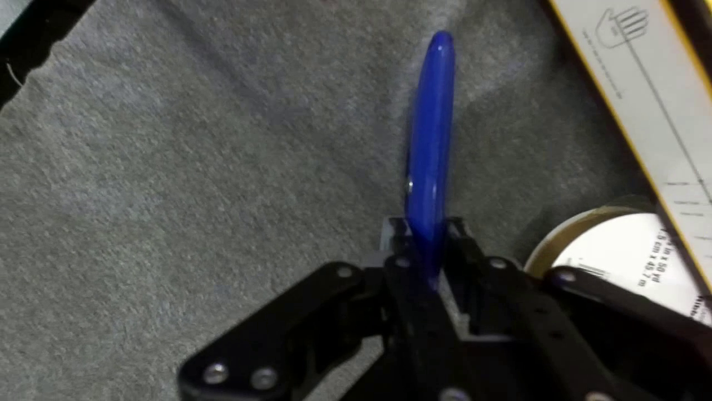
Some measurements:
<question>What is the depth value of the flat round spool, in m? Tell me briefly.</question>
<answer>Roughly 0.196m.</answer>
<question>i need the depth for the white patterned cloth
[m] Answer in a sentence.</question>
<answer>I don't see the white patterned cloth anywhere in the frame.</answer>
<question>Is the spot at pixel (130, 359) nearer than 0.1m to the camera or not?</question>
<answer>No</answer>
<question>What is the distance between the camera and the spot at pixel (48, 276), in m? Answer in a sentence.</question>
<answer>The spot at pixel (48, 276) sits about 0.215m away.</answer>
